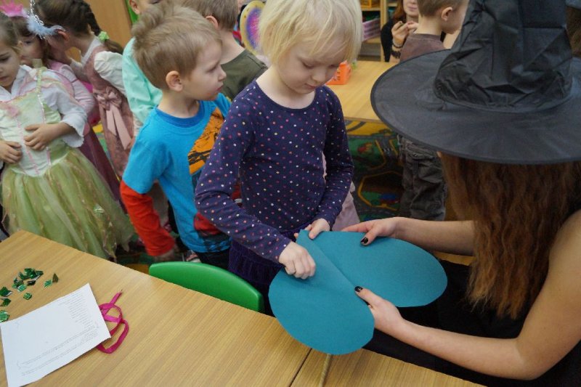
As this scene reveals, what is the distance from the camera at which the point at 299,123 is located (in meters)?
1.03

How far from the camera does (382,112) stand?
715mm

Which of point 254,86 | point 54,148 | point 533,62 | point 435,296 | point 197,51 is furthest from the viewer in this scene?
point 54,148

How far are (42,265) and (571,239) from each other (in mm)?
1351

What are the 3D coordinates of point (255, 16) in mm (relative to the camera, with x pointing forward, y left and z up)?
(2396, 213, 1071)

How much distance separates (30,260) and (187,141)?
2.00 ft

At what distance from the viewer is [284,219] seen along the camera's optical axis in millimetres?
1140

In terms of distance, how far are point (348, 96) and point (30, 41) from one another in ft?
5.89

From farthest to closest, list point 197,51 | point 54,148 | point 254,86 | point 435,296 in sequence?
point 54,148
point 197,51
point 254,86
point 435,296

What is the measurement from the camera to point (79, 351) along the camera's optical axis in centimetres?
91

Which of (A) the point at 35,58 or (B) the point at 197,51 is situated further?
(A) the point at 35,58

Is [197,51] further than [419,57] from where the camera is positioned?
Yes

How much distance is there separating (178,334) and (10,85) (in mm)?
1471

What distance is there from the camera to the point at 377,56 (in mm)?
5141

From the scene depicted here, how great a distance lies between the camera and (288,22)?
0.85 metres

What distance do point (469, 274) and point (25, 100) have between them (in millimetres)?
1893

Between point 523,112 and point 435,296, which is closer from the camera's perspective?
point 523,112

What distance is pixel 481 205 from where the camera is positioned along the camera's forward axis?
77 centimetres

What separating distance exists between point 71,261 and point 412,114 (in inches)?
41.8

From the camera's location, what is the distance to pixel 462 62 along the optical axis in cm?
62

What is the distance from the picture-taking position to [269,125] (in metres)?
0.99

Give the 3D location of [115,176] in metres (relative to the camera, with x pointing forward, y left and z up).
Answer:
(2.54, 1.12, 0.11)

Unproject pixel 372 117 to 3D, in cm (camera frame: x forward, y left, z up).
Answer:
(217, -45, 41)
